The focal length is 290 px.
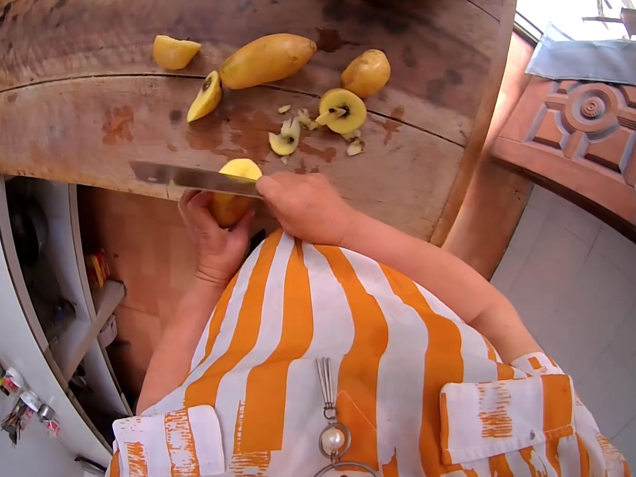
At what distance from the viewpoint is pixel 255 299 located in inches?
9.35

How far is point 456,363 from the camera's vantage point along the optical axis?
0.427ft

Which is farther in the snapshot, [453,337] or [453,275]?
[453,275]

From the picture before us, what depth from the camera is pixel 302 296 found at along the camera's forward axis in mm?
229

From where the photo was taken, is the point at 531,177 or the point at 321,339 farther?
the point at 531,177

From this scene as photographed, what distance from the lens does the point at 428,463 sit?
92 mm

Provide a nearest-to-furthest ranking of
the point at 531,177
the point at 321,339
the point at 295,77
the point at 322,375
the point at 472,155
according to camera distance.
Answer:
the point at 322,375 → the point at 321,339 → the point at 295,77 → the point at 472,155 → the point at 531,177

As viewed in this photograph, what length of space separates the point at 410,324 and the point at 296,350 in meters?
0.076

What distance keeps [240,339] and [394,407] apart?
0.388ft

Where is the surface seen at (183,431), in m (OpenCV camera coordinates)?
(-0.073, 0.104, 0.116)

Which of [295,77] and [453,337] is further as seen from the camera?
[295,77]

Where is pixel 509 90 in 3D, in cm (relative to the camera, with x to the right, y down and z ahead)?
(90.0, -70.8, 99.1)

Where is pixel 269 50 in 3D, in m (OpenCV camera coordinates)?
(-0.055, -0.223, 0.282)

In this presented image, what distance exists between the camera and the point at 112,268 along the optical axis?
1218 millimetres

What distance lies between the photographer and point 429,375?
0.422 feet

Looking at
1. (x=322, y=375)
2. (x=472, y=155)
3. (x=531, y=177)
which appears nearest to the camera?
(x=322, y=375)

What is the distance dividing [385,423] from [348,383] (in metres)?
0.030

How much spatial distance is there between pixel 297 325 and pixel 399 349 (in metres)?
0.077

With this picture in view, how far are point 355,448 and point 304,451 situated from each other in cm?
2.5

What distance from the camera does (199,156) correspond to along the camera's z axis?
381 mm

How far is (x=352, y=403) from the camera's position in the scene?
13.2 centimetres

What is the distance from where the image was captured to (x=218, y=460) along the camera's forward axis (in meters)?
0.103

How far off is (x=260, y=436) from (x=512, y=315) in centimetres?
27.2
